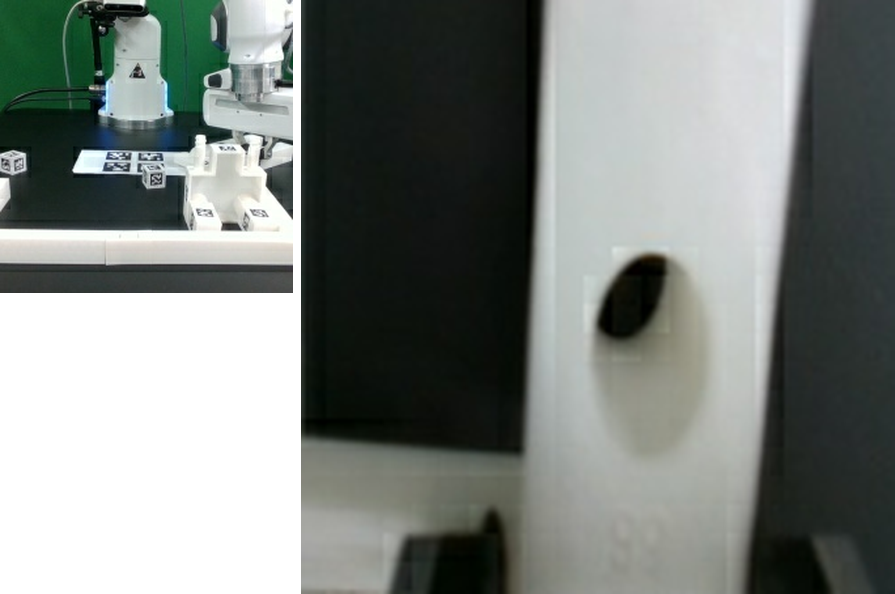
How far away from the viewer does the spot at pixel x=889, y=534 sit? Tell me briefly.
116 mm.

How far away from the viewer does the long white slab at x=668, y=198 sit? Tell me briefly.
71 mm.

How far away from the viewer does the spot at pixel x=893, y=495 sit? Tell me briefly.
114 mm.

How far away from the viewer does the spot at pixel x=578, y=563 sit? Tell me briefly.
75 mm.

